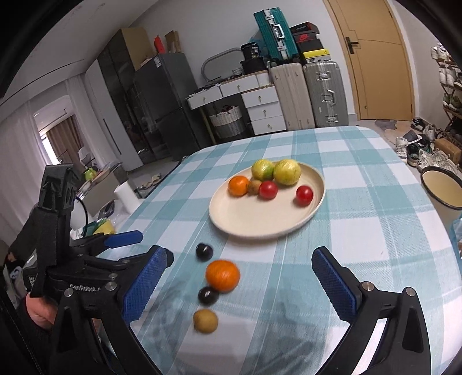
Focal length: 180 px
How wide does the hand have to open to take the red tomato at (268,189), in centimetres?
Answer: 3.1 centimetres
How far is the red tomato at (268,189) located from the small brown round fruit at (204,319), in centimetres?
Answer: 21.5 centimetres
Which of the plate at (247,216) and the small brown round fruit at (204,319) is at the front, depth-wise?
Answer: the small brown round fruit
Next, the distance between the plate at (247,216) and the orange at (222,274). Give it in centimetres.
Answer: 12.4 centimetres
